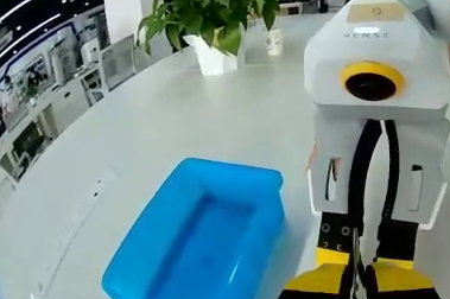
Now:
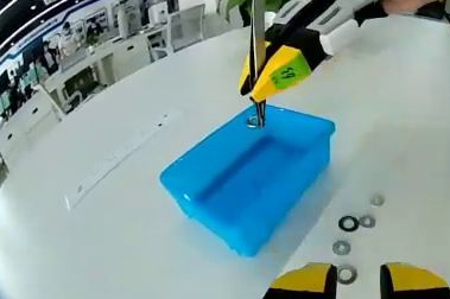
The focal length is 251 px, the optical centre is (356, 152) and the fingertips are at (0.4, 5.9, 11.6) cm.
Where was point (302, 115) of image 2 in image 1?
[240, 167]
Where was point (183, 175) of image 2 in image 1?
[123, 273]
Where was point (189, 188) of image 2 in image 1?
[134, 288]
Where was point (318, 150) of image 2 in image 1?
[267, 206]
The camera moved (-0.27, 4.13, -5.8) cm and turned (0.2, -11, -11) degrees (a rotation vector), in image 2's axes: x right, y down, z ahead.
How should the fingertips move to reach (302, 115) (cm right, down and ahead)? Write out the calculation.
Match in image 1: (240, 167)
Lens distortion: significant, but it mostly cancels in the depth
With the camera's turn undone = (240, 167) rotated by (-0.2, 11, 11) degrees = (293, 150)
Shift in y = 150 - 115 = 35 px
Pixels from centre = 150 - 152 = -2 px
Depth = (focal length * move down - pixels from centre * move ahead) / shift = (251 * 4.13 - (-2) * (-5.8)) / 35 = (1036.63 - 11.6) / 35 = 1025.03 / 35 = 29.3 cm
Right of the camera ~ -6.5 cm
Down from the camera ~ -4.4 cm
From the fingertips = (right, down, depth) - fingertips = (-6.5, -4.4, 29.3) - (0.4, 5.9, 11.6) = (-6.9, -10.3, 17.7) cm
Between the fingers? no
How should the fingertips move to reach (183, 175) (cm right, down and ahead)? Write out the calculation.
Match in image 1: (123, 273)
Lens distortion: too large to triangulate
Estimated depth ~ 21.8 cm
Right of the camera ~ -18.2 cm
Down from the camera ~ 2.4 cm
From the fingertips = (right, down, depth) - fingertips = (-18.2, 2.4, 21.8) - (0.4, 5.9, 11.6) = (-18.6, -3.5, 10.2) cm
Between the fingers? no
